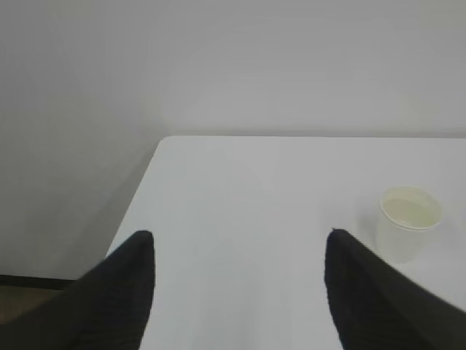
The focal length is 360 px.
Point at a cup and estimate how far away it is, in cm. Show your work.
Position in the image: (410, 214)
Opposite edges: (405, 261), (412, 187)
Apparent size = √((412 - 405)² + (261 - 187)²) = 74 px
Actual size ≈ 9.9 cm
Depth = focal length · actual size / apparent size = 360 · 9.9 / 74 = 48.2 cm
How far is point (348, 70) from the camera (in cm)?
62.3
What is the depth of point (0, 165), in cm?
88.0
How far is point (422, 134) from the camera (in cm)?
70.2
